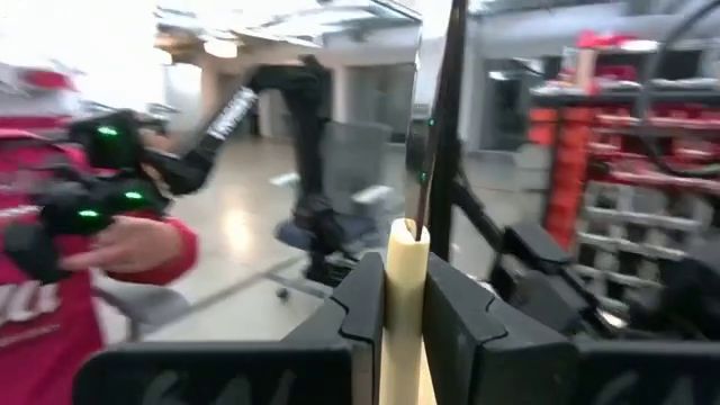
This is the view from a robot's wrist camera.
From pixel (268, 30) to the cream stick at pixel (405, 327) it is 18.8ft.
When the cream stick at pixel (405, 327) and pixel (316, 29) are compared by distance to the camera, the closer is the cream stick at pixel (405, 327).
Of the cream-coloured stick at pixel (405, 294) and pixel (257, 24), the one farther from the camera is pixel (257, 24).
Seen from the camera, pixel (358, 145) lies further off than pixel (106, 251) by about 6.1ft.
Measured from the camera, pixel (268, 30) is 16.6ft away.
The estimated depth of pixel (372, 62) from the camera is 17.1ft.
Measured from the camera, pixel (374, 72) is 17.2ft away.
